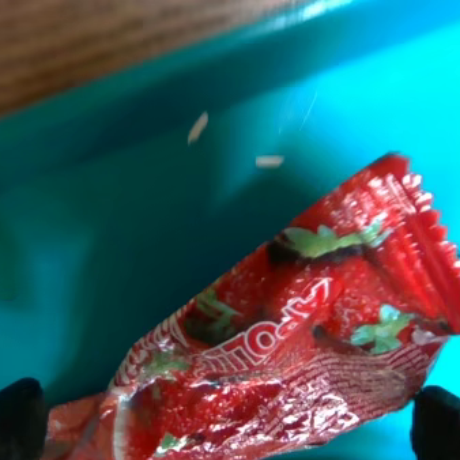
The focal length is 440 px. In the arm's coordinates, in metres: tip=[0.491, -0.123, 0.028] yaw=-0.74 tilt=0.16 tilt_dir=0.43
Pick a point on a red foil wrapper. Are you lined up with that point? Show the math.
Red foil wrapper: at (298, 349)
Where the gripper would land: (227, 402)
Offset right in the picture ≈ 0.012 m
Offset up in the picture ≈ 0.019 m
Picture right, in the arm's axes = (cos(yaw), sin(yaw)) = (cos(-0.74), sin(-0.74)) = (0.738, -0.674)
Picture up, in the arm's axes = (-sin(yaw), cos(yaw)) = (0.674, 0.738)
Move = offset right * picture right + offset up * picture up = 0.012 * (0.738, -0.674) + 0.019 * (0.674, 0.738) = (0.022, 0.006) m
Goal = tip + move = (0.491, -0.123) + (0.022, 0.006) = (0.513, -0.117) m
Length of the move = sqrt(0.022^2 + 0.006^2) = 0.023 m
Lined up (within 0.02 m)? 0.023 >= 0.02, so no
